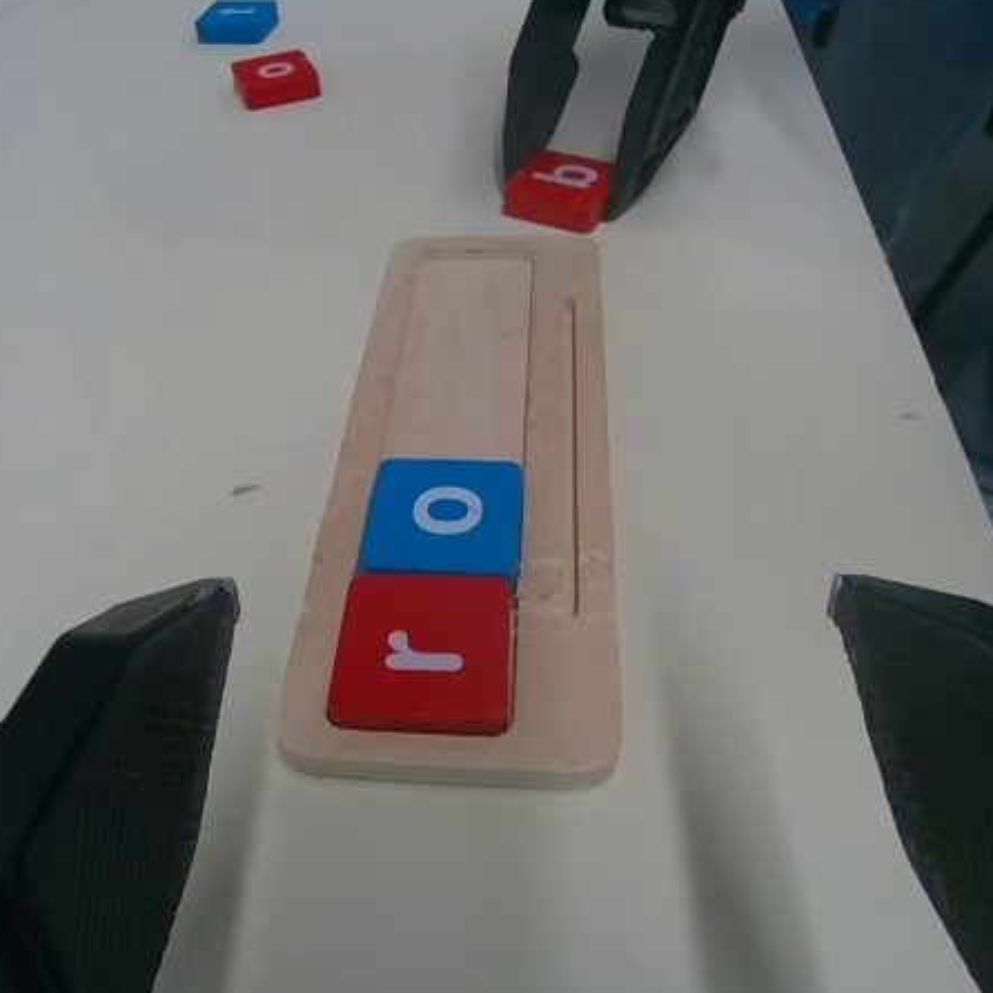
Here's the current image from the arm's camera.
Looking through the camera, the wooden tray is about 0.21 m away.
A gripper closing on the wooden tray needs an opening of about 0.06 m.
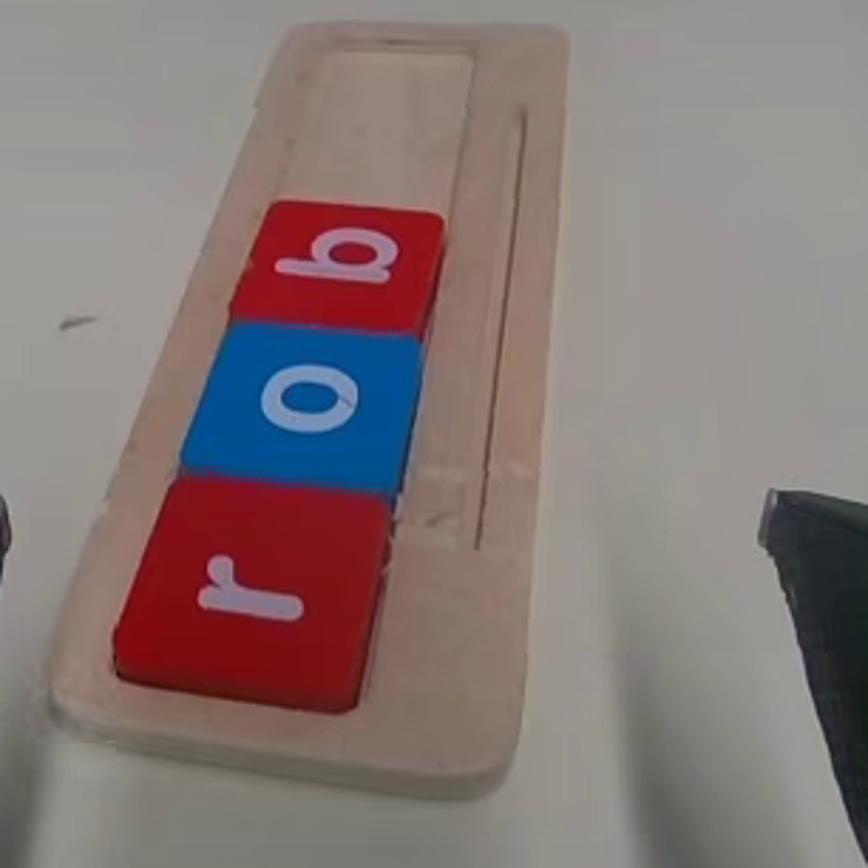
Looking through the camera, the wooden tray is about 0.22 m away.
